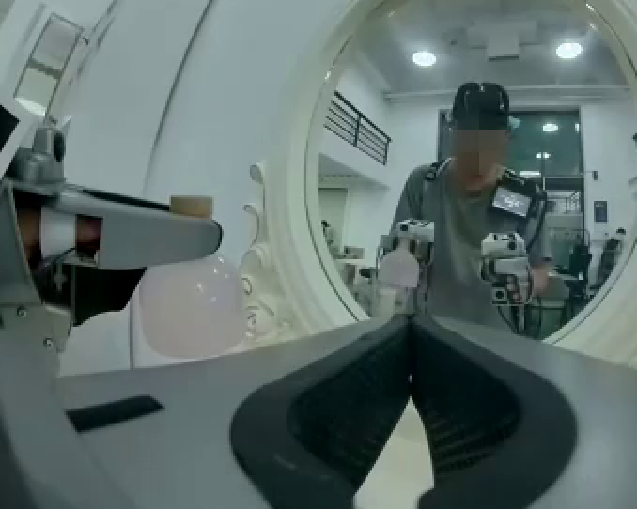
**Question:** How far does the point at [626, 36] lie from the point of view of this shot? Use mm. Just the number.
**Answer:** 127

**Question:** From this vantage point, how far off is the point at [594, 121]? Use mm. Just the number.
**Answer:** 194

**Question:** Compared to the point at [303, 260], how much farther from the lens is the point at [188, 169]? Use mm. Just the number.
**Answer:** 276

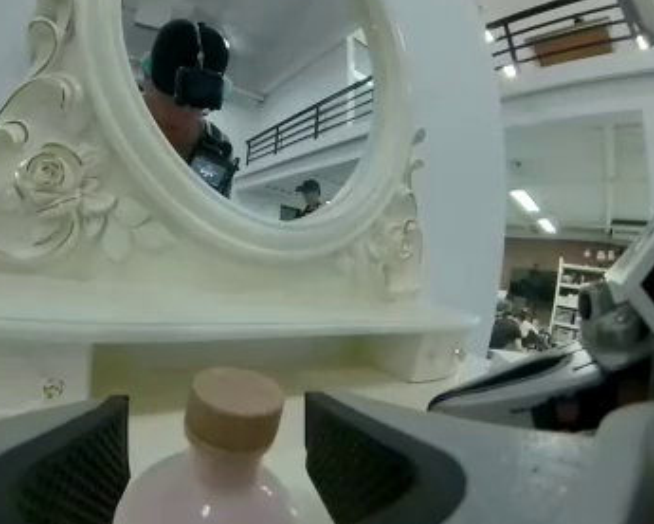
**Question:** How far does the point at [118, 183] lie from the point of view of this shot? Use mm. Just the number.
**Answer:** 216

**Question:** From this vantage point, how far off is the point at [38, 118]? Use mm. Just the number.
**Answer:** 153

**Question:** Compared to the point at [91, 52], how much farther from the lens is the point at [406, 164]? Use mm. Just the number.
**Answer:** 343

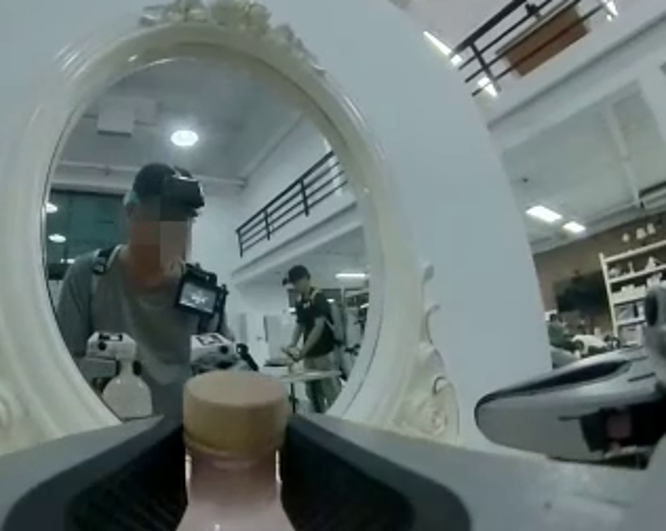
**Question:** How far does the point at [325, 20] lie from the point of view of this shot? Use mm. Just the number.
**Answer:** 627

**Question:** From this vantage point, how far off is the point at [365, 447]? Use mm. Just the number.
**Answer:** 83

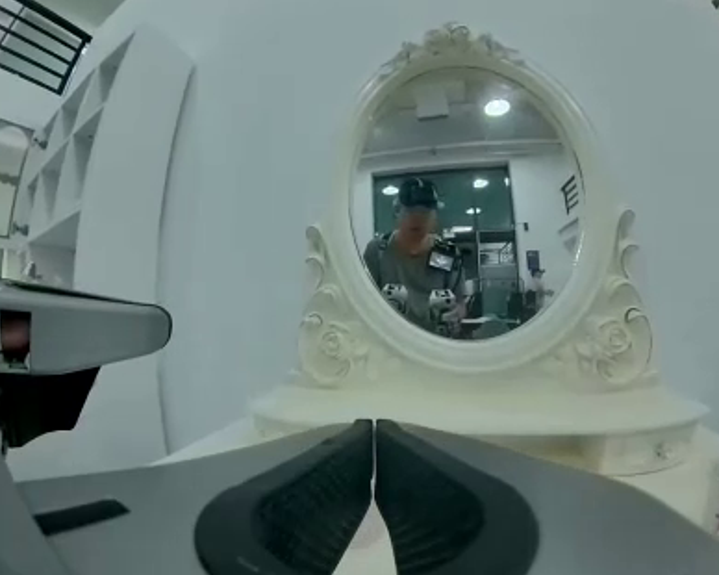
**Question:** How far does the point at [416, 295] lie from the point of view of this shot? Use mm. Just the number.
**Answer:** 519

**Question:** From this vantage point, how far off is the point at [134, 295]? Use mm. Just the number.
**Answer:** 669

